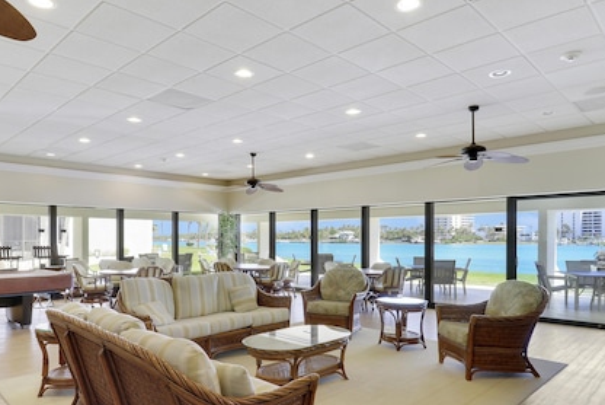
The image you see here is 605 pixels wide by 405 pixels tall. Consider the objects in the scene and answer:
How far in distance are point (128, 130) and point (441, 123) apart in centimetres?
503

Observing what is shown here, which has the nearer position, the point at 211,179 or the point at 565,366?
the point at 565,366

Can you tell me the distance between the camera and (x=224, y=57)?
445cm

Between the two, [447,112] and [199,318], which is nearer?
[199,318]

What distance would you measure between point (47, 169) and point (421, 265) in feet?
28.2

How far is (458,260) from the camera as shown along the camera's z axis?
904 centimetres

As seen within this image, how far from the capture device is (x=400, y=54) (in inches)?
174

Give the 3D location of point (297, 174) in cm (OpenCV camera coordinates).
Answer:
(-15, -72, 1168)

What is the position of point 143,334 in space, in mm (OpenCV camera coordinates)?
(-906, 751, 2397)

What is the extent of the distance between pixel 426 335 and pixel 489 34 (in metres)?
4.30

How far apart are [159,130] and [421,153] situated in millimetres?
5226

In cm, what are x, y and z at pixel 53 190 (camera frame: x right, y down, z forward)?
(-569, -26, 982)

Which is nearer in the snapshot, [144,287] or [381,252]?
[144,287]

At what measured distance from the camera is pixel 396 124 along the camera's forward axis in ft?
23.1

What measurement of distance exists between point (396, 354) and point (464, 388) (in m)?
1.28

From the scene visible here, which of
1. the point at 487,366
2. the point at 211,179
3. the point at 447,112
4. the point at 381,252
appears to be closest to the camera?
the point at 487,366

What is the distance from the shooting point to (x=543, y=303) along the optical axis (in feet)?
15.4

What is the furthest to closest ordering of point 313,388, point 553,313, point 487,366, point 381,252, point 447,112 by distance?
1. point 381,252
2. point 553,313
3. point 447,112
4. point 487,366
5. point 313,388

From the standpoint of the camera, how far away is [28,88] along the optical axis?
5229 millimetres

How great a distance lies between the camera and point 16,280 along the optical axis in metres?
6.44

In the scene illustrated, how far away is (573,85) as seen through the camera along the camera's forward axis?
5.35m

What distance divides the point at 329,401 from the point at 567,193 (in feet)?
19.2

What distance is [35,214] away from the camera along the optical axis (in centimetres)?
997
